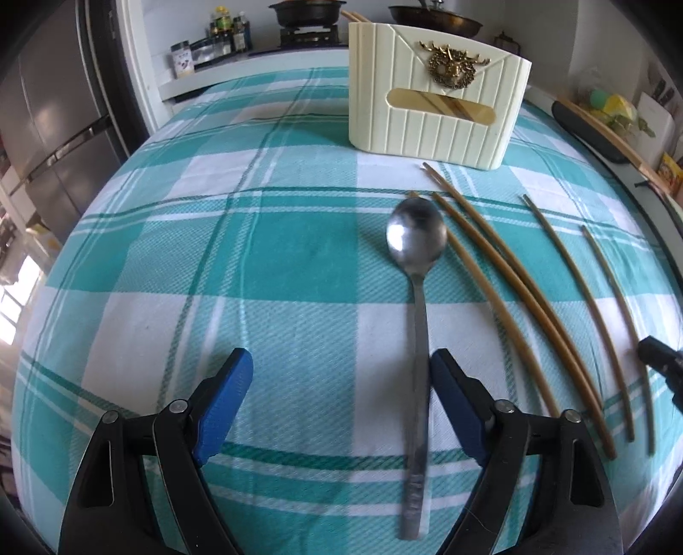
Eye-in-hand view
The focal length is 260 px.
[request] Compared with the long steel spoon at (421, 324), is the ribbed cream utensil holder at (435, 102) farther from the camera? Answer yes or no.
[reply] yes
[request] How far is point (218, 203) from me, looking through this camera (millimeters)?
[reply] ~187 millimeters
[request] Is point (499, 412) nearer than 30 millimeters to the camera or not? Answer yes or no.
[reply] no
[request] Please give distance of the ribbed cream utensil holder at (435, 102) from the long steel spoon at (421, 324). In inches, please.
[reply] ~7.1 inches
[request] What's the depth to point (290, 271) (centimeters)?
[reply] ~14.9 centimeters
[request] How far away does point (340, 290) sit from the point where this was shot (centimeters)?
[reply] ~14.1 centimeters
